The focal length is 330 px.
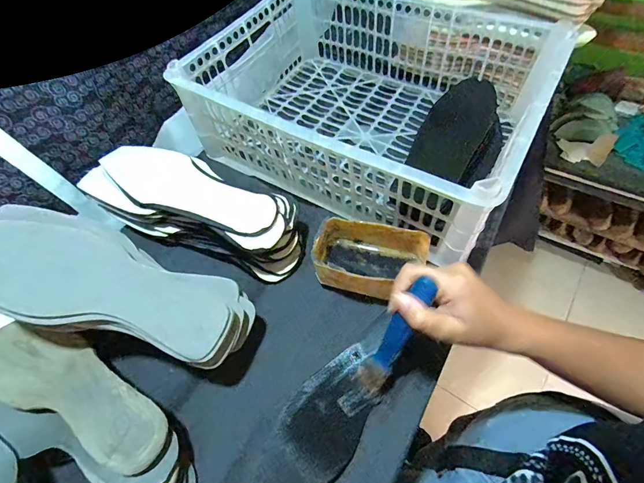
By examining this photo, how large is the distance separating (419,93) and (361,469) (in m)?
0.548

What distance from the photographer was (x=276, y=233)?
1.248 ft

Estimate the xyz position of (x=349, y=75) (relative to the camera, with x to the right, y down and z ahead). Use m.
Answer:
(0.052, -0.306, 0.607)

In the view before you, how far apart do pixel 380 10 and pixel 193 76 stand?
299 mm

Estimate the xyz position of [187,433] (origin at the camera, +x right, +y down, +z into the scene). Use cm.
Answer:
(-13.6, 19.5, 34.7)

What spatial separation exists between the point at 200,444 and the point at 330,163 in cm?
32.8

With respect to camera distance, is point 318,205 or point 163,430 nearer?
point 163,430

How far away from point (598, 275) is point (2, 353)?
1.698 m

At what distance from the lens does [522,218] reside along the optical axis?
110.9 centimetres

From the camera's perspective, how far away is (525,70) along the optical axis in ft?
1.519

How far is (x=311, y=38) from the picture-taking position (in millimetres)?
619

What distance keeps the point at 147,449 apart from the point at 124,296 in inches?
5.65

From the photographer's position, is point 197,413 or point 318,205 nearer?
point 197,413

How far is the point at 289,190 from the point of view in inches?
19.54

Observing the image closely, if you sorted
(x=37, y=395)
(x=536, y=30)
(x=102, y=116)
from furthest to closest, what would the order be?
(x=102, y=116) → (x=536, y=30) → (x=37, y=395)

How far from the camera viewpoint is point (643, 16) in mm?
641

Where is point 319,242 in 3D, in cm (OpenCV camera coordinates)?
(-0.2, 0.0, 38.7)

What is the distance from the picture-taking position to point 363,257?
42.1cm

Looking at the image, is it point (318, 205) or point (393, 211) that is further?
point (318, 205)

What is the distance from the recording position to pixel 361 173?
37.4 centimetres

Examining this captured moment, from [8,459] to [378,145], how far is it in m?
0.556

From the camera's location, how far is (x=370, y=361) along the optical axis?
316 millimetres

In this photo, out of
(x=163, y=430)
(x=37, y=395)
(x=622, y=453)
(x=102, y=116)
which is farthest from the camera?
(x=102, y=116)
